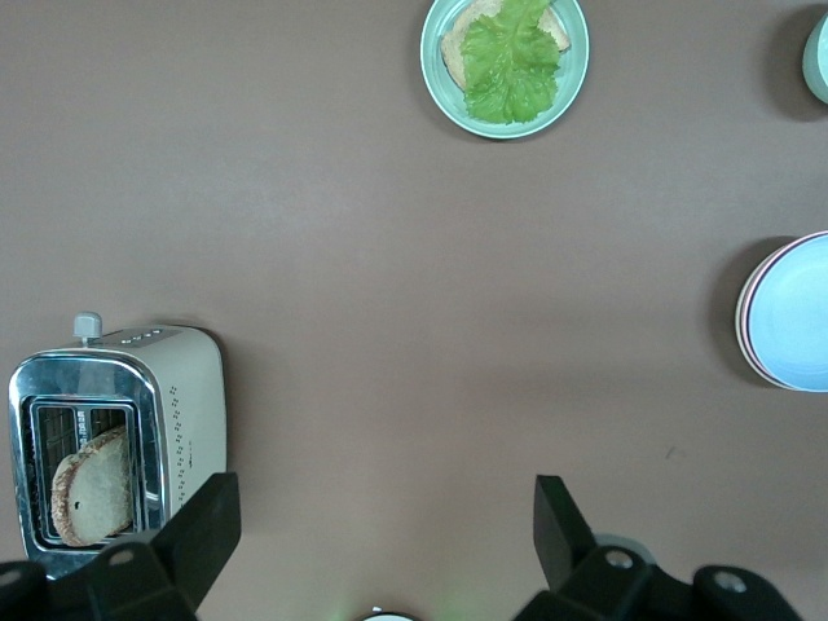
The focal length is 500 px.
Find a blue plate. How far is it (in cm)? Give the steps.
Position in the image: (789, 304)
Endpoints: (787, 250), (787, 386)
Size in the image = 386 − 250 = 136 px
Real size ≈ 17.2 cm
Depth = focal length × real size / size in the image = 500 × 17.2 / 136 = 63.2 cm
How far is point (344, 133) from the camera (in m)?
0.624
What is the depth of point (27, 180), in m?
0.631
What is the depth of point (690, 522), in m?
0.693
